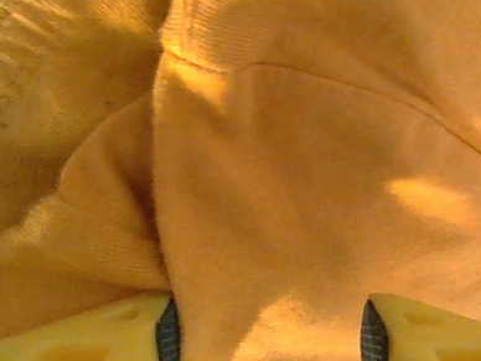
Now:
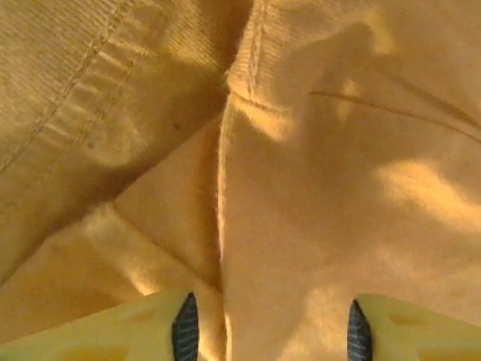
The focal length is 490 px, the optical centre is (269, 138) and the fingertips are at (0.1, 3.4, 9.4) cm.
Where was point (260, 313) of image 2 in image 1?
[209, 316]
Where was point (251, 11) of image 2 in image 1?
out of view
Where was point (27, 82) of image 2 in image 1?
out of view
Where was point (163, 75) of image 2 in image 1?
[90, 43]
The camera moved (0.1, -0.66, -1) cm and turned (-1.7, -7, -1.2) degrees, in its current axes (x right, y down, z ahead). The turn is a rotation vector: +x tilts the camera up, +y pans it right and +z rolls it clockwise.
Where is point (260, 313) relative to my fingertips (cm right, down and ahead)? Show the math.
Match in image 1: (209, 316)
Lens distortion: small
Without the rotation = (209, 316) rotated by (1.7, 7, 1.2) degrees = (266, 298)
Disparity in y = 298 − 313 = -15 px
Pixels from centre = 298 − 138 = 160 px
Depth = (focal length × move down − pixels from centre × move ahead) ÷ disparity = (490 × (-0.66) − 160 × (-1)) ÷ (-15) = (-323.4 − (-160)) ÷ (-15) = -163.4 ÷ (-15) = 10.9 cm
Right of the camera = (x − centre x) × depth ÷ focal length = (260 − 269) × 10.9 ÷ 490 = -0.2 cm
Down from the camera = (y − centre y) × depth ÷ focal length = (313 − 138) × 10.9 ÷ 490 = 3.9 cm
Offset = (right, down, depth) − fingertips = (-0.2, 3.9, 10.9) − (0.1, 3.4, 9.4) = (-0.3, 0.5, 1.5) cm
Between the fingers? maybe
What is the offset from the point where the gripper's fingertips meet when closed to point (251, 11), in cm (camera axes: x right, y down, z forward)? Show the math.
Match in image 1: out of view, so can't triangulate
Depth by eye ≈ 9.2 cm
Right of the camera = (x − centre x) × depth ÷ focal length = (251 − 269) × 9.2 ÷ 490 = -0.3 cm
Down from the camera = (y − centre y) × depth ÷ focal length = (11 − 138) × 9.2 ÷ 490 = -2.4 cm
Offset = (right, down, depth) − fingertips = (-0.3, -2.4, 9.2) − (0.1, 3.4, 9.4) = (-0.4, -5.8, -0.2) cm
Between the fingers? no
